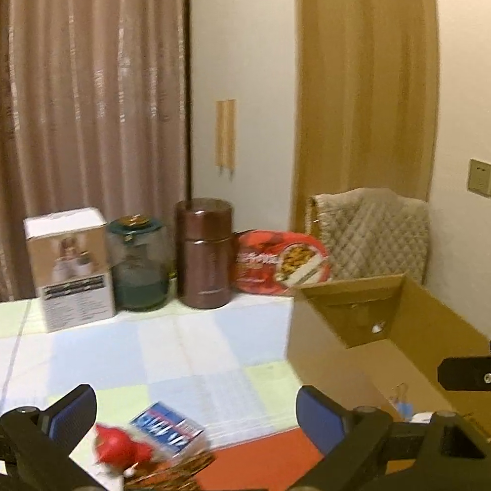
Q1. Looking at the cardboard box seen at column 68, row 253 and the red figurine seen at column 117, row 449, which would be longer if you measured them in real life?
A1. the cardboard box

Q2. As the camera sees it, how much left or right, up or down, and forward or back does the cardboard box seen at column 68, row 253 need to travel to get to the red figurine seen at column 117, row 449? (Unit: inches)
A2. 5.2 inches to the right, 9.2 inches down, 9.0 inches back

